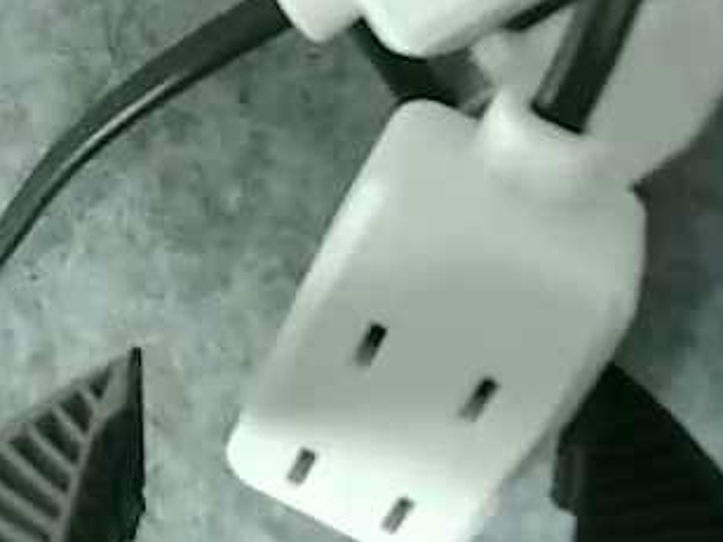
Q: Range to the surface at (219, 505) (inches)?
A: Approximately 6.3 inches.
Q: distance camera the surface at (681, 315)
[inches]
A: The depth is 5.0 inches.
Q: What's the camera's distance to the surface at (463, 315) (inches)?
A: I'd estimate 4.4 inches.
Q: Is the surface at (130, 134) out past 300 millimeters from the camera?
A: No.
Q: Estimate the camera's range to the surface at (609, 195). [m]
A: The camera is 0.112 meters from the surface at (609, 195).
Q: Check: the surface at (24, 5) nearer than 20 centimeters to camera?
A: Yes.
